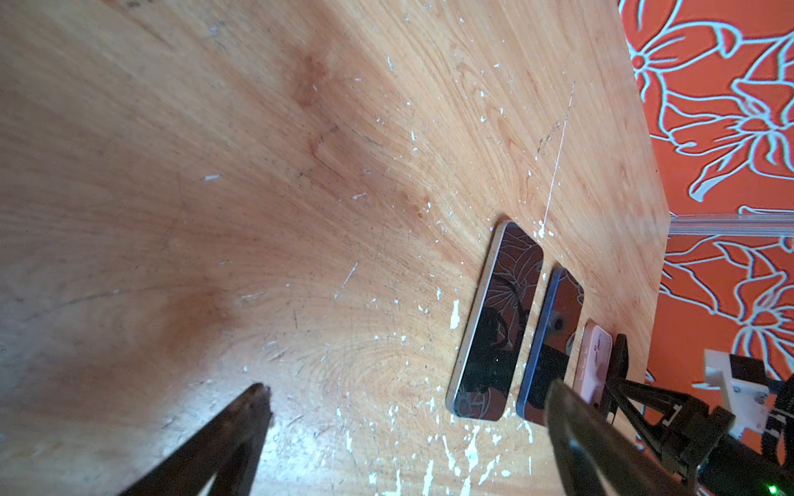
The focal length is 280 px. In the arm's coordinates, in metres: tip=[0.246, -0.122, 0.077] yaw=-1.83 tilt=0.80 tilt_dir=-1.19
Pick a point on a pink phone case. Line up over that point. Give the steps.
Pink phone case: at (596, 339)
Spot straight below the gripper: (325, 342)
Gap right in the image ≈ 0.361 m
Gap up in the image ≈ -0.078 m
Image right, in the arm's axes = (cos(yaw), sin(yaw)) = (cos(-1.83), sin(-1.83)) = (-0.256, -0.967)
Image up, in the arm's axes = (-sin(yaw), cos(yaw)) = (0.967, -0.256)
Move = gap right * image right + gap up * image up = 0.361 * (-0.256, -0.967) + (-0.078) * (0.967, -0.256) = (-0.168, -0.329) m
New position = tip + move = (0.246, -0.122) + (-0.168, -0.329) = (0.078, -0.451) m
Distance to move = sqrt((-0.168)^2 + (-0.329)^2) = 0.369 m
Lined up to begin with (within 0.02 m)? 0.369 >= 0.02, so no
